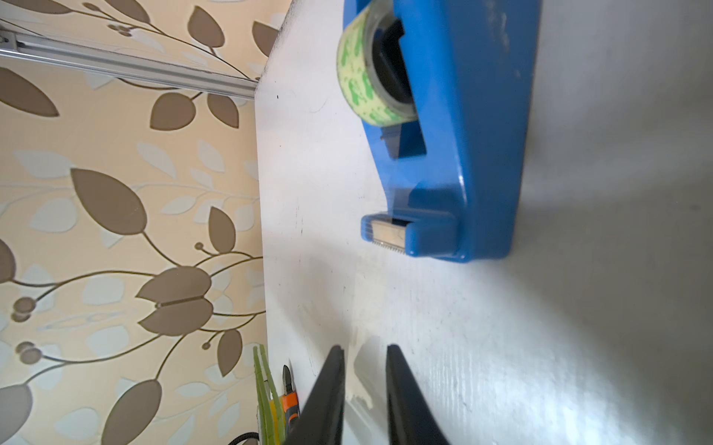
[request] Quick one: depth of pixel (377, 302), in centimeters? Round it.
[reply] 18 cm, roughly.
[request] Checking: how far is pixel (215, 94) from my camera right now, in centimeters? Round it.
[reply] About 62 cm.
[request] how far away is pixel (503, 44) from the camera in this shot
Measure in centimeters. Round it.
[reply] Pixel (503, 44) sits about 8 cm away.
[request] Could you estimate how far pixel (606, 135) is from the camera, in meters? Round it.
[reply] Depth: 0.07 m.
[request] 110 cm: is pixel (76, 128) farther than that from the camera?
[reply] No.
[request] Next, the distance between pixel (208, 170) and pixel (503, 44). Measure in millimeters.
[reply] I'd say 694 mm.
